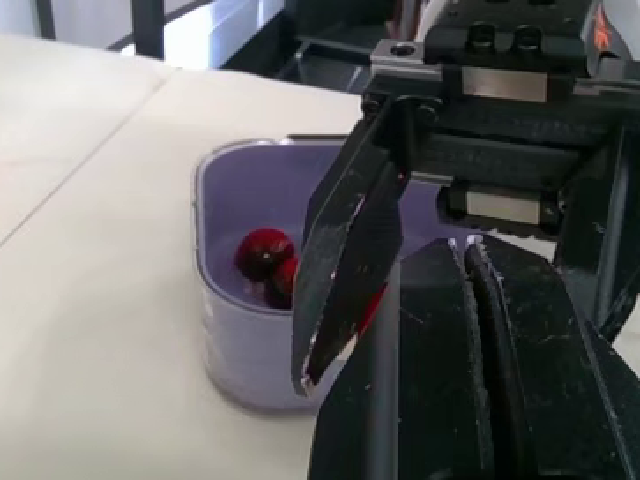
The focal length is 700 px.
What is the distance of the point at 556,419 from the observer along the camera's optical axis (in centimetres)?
5.9

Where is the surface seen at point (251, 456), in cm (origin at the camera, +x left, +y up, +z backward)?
(2.9, -9.4, -31.2)

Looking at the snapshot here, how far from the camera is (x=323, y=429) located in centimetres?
6.6

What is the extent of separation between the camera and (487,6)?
0.152 meters

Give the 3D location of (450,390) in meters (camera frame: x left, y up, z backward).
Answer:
(-0.012, -0.014, -0.063)

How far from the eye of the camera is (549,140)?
0.500ft

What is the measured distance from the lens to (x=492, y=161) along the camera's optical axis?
0.533ft

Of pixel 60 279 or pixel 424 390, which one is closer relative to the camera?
pixel 424 390

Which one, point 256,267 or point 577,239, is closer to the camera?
point 577,239

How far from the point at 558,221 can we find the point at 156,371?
24.7 cm

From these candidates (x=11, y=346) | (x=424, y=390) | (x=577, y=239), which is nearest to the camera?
(x=424, y=390)

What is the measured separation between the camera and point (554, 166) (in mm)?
155

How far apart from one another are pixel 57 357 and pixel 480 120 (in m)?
0.276

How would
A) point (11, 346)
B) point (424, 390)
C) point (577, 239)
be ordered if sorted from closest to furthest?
point (424, 390) → point (577, 239) → point (11, 346)

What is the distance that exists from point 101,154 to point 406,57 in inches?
15.98

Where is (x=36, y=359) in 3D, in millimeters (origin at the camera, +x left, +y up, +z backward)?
(138, -58, -360)

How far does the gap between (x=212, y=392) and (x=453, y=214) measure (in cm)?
20.3

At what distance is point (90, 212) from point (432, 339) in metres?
0.427

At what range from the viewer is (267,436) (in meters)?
0.320

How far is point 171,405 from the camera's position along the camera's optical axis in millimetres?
335

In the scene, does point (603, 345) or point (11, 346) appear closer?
point (603, 345)

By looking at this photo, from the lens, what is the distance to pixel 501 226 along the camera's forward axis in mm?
169
